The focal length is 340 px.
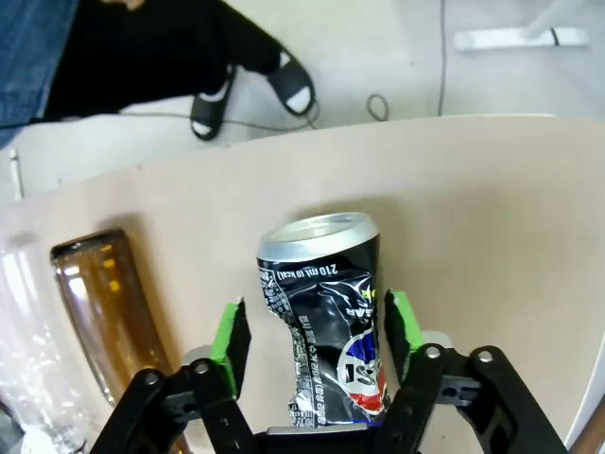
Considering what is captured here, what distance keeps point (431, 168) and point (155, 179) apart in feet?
0.509

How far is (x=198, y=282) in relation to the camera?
20.1 cm

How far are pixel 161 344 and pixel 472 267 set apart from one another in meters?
0.195

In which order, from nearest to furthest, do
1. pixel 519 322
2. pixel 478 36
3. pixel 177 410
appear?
pixel 177 410, pixel 519 322, pixel 478 36

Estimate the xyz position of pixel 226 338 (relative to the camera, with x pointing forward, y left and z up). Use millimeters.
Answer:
(118, 25, -36)

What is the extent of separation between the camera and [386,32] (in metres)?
0.757

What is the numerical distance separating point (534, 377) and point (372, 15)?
906 mm

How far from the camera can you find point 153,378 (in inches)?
3.68

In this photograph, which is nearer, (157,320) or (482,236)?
(482,236)

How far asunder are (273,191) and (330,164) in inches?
1.26

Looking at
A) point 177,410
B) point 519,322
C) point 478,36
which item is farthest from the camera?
point 478,36

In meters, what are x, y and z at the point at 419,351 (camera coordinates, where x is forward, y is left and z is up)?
(0.098, -0.038, -0.035)

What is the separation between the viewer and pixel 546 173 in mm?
115

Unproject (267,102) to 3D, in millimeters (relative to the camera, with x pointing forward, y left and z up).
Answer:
(856, 76, 353)

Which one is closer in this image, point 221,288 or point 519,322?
point 519,322

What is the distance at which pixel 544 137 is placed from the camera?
0.373 feet

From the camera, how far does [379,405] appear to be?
0.130 meters

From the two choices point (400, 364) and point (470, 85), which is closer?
point (400, 364)

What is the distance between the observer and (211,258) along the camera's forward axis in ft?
0.631

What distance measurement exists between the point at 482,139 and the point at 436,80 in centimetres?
77.2

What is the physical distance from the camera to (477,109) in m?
0.732

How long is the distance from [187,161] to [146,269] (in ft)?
0.261

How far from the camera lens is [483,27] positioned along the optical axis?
2.156 feet
